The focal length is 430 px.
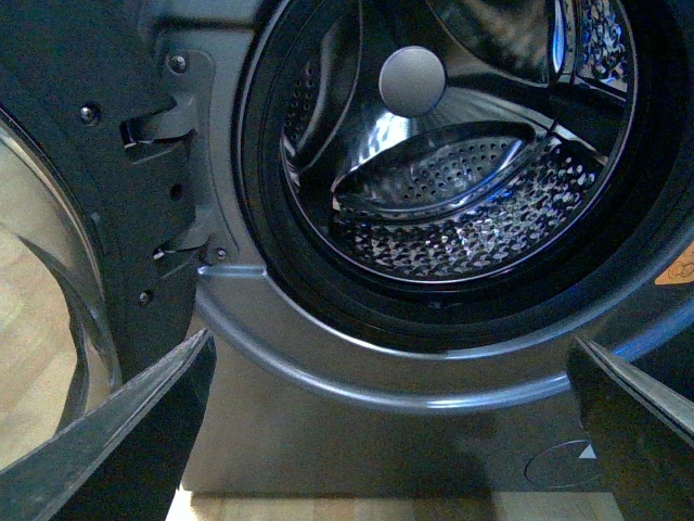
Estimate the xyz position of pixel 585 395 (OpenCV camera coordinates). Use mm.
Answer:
(50, 27, 90)

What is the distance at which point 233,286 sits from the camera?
1.286 ft

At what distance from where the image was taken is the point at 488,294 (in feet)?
1.591

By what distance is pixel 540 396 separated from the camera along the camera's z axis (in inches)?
18.58

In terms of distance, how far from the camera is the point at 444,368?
46.1 cm

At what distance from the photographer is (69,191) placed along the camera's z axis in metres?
0.221

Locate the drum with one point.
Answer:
[465,216]

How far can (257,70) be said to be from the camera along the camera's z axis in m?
0.289

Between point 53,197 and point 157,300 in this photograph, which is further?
point 157,300

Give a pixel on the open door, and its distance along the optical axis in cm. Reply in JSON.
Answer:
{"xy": [77, 216], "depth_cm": 22.7}

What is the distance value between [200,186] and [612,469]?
31.4cm

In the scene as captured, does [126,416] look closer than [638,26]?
Yes

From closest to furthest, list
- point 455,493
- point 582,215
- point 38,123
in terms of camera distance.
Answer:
point 38,123, point 582,215, point 455,493

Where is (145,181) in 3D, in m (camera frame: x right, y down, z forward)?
(-0.126, -0.053, 0.271)

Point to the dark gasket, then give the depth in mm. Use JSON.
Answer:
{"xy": [261, 250], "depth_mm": 380}

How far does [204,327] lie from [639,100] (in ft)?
1.443

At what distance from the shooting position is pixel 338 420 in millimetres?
497

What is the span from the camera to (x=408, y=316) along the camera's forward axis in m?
0.456

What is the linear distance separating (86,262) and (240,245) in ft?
0.482

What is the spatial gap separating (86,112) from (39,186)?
48mm
